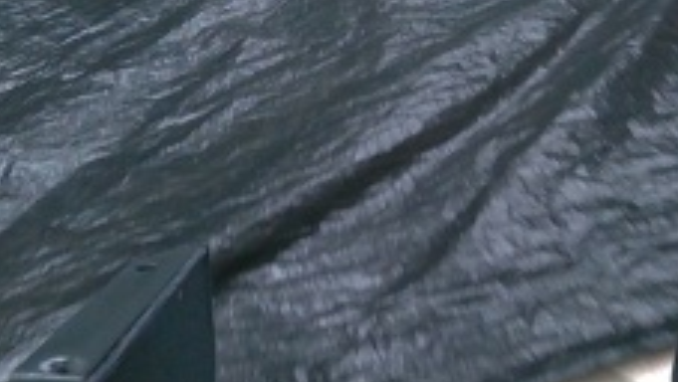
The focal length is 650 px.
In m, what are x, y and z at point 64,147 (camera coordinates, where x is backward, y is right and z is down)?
(-0.154, -0.062, -0.010)

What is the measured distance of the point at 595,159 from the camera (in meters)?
0.131

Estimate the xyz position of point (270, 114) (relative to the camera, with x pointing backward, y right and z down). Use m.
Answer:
(-0.150, -0.015, -0.017)

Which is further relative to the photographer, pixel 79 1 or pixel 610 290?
pixel 79 1

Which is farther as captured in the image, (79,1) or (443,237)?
(79,1)

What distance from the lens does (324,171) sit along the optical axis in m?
0.137

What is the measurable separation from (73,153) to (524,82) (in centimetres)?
10.3

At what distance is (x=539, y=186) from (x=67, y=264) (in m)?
0.097

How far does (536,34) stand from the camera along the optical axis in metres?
0.151

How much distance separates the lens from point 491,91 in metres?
0.144

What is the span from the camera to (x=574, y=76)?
0.468ft

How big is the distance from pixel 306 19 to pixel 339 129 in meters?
0.039

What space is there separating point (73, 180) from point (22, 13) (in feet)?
0.211

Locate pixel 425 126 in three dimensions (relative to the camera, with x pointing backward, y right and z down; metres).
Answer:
(-0.140, 0.019, -0.014)

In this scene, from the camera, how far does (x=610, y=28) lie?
0.149 metres

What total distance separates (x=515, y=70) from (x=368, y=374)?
0.076 meters

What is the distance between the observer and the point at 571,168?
0.130m

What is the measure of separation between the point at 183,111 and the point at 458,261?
7.4 centimetres

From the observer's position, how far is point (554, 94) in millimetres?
141

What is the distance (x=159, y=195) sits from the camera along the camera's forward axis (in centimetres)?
14.2
